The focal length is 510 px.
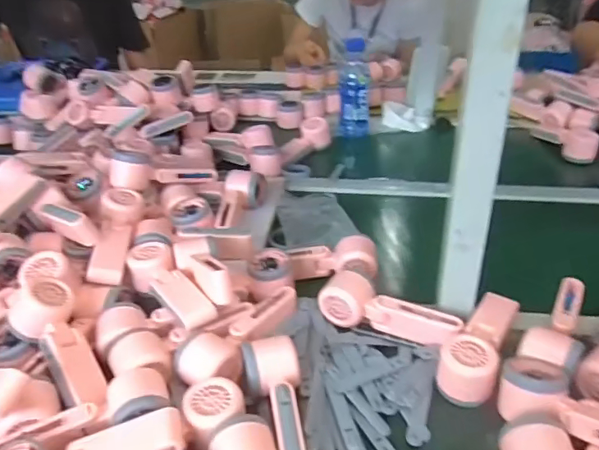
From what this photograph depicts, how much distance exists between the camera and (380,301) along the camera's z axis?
614 mm

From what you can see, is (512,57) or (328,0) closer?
(512,57)

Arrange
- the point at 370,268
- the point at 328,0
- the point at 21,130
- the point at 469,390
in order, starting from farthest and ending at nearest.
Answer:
1. the point at 328,0
2. the point at 21,130
3. the point at 370,268
4. the point at 469,390

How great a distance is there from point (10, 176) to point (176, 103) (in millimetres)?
439

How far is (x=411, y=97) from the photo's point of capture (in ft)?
3.925

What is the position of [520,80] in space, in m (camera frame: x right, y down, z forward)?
(0.563, -0.369, 1.309)

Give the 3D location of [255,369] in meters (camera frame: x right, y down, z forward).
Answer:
(-0.045, 0.147, 0.526)

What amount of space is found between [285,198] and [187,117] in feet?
0.979

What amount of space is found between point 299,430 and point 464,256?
259 millimetres

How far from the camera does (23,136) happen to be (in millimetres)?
1047

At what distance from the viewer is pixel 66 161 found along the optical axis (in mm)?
797

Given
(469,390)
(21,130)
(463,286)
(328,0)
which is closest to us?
(469,390)

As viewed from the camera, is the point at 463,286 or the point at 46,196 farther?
the point at 46,196

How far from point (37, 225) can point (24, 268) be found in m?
0.113

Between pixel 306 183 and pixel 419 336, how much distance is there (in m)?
0.422

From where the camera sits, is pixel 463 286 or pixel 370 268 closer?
pixel 463 286

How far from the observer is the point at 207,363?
54.6 centimetres

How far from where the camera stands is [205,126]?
3.697ft

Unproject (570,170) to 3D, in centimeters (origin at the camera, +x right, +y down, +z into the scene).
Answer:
(55.7, -11.2, 105.6)

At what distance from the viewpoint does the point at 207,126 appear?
3.709 feet

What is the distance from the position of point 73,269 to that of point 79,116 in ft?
1.724

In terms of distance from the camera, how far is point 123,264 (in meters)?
0.644

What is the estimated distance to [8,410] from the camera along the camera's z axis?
0.454 metres
